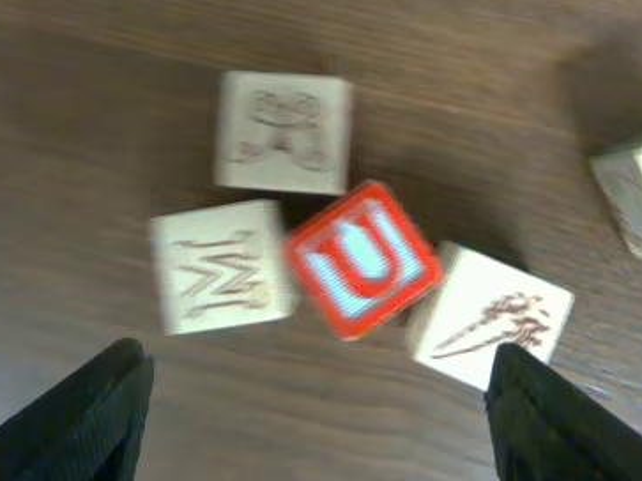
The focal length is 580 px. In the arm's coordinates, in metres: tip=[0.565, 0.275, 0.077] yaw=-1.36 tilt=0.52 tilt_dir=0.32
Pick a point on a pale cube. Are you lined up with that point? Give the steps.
Pale cube: at (227, 287)
Going straight down, the gripper lands at: (328, 319)
Error right in the picture ≈ -0.026 m
Error up in the picture ≈ 0.007 m
Picture right, in the arm's axes = (cos(yaw), sin(yaw)) = (cos(-1.36), sin(-1.36)) = (0.209, -0.978)
Picture up, in the arm's axes = (-sin(yaw), cos(yaw)) = (0.978, 0.209)
Move = error right × picture right + error up × picture up = -0.026 × (0.209, -0.978) + 0.007 × (0.978, 0.209) = (0.001, 0.027) m
Goal = tip + move = (0.565, 0.275) + (0.001, 0.027) = (0.566, 0.302) m
Length of the move = √(0.001² + 0.027²) = 0.027 m
Lined up (within 0.02 m)? 0.027 ≥ 0.02, so no
